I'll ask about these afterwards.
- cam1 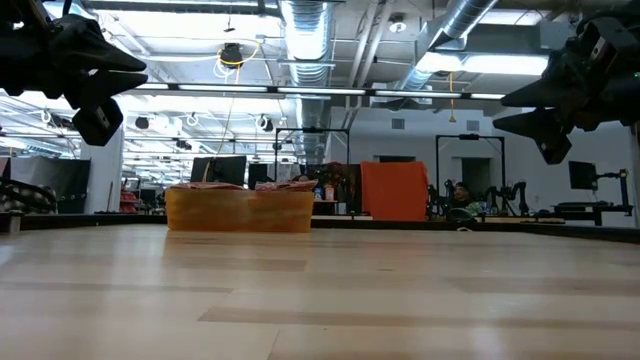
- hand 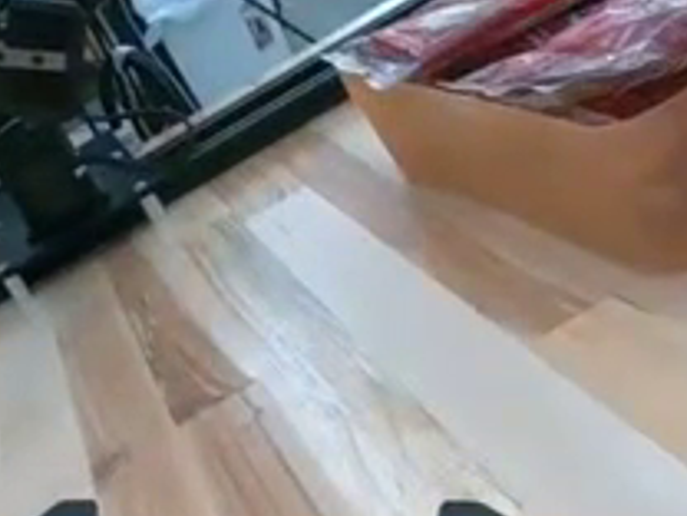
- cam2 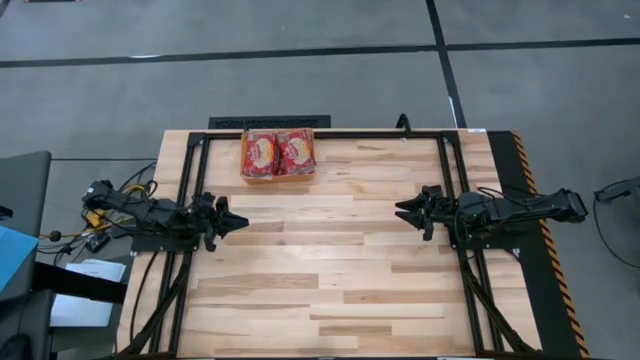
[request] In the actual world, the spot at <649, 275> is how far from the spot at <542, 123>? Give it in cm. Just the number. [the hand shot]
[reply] 7.0
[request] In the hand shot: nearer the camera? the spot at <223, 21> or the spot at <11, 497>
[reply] spot at <11, 497>
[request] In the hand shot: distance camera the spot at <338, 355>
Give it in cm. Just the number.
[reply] 47.1
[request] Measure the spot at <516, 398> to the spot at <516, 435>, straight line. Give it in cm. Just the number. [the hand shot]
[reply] 2.2
